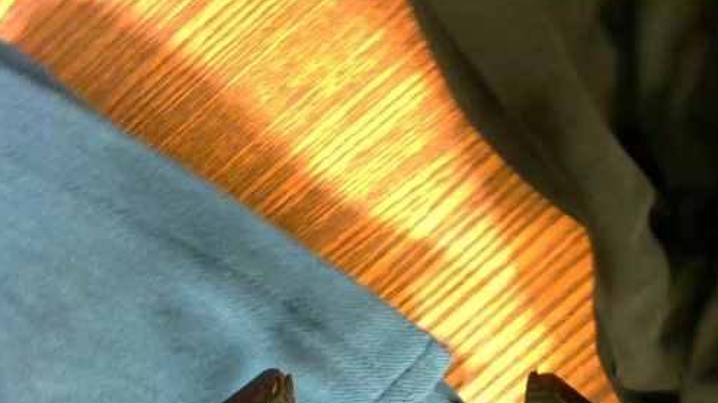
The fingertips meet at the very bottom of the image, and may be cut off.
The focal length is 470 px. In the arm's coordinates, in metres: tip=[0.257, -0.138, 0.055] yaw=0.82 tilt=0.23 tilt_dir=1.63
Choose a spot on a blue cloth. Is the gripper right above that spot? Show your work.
Blue cloth: pixel (134, 294)
Going straight down, the gripper lands at: (378, 271)
Error right in the image ~ -0.077 m
Error up in the image ~ -0.003 m
Image right, in the arm's axes = (cos(yaw), sin(yaw)) = (cos(0.82), sin(0.82)) = (0.682, 0.731)
Image up, in the arm's axes = (-sin(yaw), cos(yaw)) = (-0.731, 0.682)
Move = error right * image right + error up * image up = -0.077 * (0.682, 0.731) + (-0.003) * (-0.731, 0.682) = (-0.050, -0.058) m
Target = tip + move = (0.257, -0.138) + (-0.050, -0.058) = (0.207, -0.196) m
Distance to move = sqrt((-0.050)**2 + (-0.058)**2) = 0.077 m
Lined up (within 0.02 m)? 0.077 >= 0.02, so no
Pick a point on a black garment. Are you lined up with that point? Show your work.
Black garment: pixel (622, 61)
Going straight down, the gripper lands at: (378, 271)
Error right in the image ~ 0.075 m
Error up in the image ~ 0.067 m
Image right, in the arm's axes = (cos(yaw), sin(yaw)) = (cos(0.82), sin(0.82)) = (0.682, 0.731)
Image up, in the arm's axes = (-sin(yaw), cos(yaw)) = (-0.731, 0.682)
Move = error right * image right + error up * image up = 0.075 * (0.682, 0.731) + 0.067 * (-0.731, 0.682) = (0.002, 0.101) m
Target = tip + move = (0.257, -0.138) + (0.002, 0.101) = (0.259, -0.037) m
Distance to move = sqrt(0.002**2 + 0.101**2) = 0.101 m
Lined up (within 0.02 m)? 0.101 >= 0.02, so no
